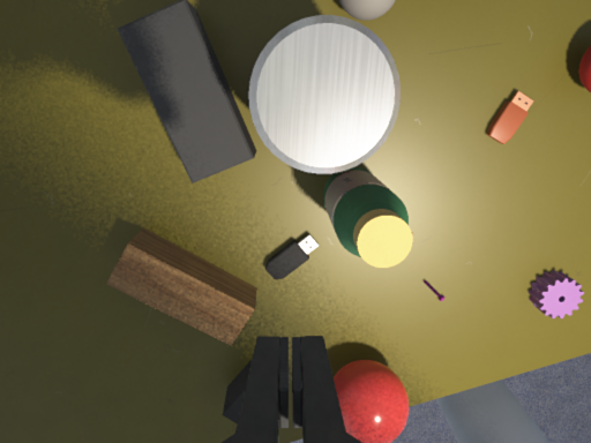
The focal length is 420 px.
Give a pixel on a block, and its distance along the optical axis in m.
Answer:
(188, 89), 0.263 m

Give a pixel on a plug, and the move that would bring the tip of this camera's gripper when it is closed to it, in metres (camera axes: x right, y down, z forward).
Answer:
[290, 257], offset (-0.003, -0.011, 0.204)

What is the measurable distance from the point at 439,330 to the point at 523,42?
0.237 metres

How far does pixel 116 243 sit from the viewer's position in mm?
332

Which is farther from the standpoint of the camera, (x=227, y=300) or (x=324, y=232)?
(x=324, y=232)

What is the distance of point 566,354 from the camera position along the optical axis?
38.0 centimetres

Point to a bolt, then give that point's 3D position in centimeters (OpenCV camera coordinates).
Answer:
[440, 297], at (12.2, 6.4, 35.3)

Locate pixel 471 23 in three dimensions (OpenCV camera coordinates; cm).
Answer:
(12.4, -13.9, 29.5)

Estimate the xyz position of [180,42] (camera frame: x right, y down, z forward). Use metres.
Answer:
(-0.070, -0.109, 0.255)

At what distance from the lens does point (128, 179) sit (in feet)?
1.042

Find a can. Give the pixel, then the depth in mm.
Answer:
[324, 94], 199 mm

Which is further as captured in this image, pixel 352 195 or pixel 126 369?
pixel 126 369

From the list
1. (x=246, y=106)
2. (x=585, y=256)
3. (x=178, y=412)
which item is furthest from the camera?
(x=178, y=412)

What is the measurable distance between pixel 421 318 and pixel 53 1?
366mm

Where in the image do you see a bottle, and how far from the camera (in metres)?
(367, 217), 0.228 metres

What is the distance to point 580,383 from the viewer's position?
146.2 centimetres

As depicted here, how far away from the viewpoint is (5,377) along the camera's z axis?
36.4 centimetres

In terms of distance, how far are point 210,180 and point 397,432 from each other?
240mm

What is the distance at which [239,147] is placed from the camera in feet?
0.900

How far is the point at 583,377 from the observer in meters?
1.456

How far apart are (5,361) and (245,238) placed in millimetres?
236

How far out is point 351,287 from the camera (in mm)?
351

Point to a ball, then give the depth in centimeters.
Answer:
[372,402], 31.5 centimeters
